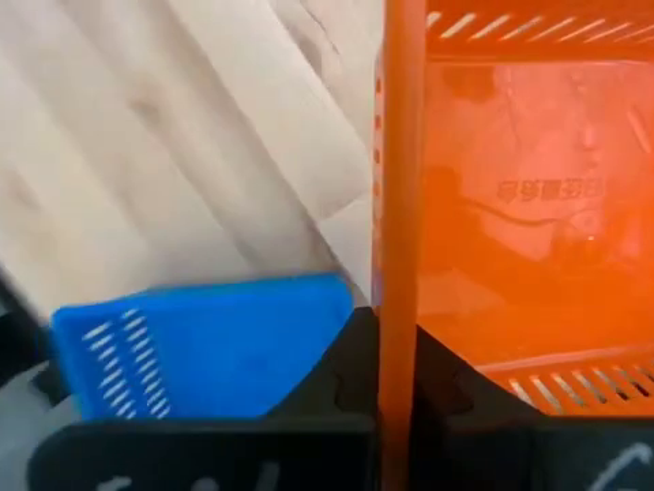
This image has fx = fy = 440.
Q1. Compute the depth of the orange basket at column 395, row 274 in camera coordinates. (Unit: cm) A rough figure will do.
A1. The distance between the lens and the orange basket at column 395, row 274 is 7 cm.

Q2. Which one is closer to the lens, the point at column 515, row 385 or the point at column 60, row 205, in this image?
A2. Between the point at column 515, row 385 and the point at column 60, row 205, the one closer to the camera is the point at column 515, row 385.

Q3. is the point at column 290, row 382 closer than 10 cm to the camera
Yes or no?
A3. no

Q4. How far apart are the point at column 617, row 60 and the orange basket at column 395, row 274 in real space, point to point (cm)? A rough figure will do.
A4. The direct distance between the point at column 617, row 60 and the orange basket at column 395, row 274 works out to 17 cm.

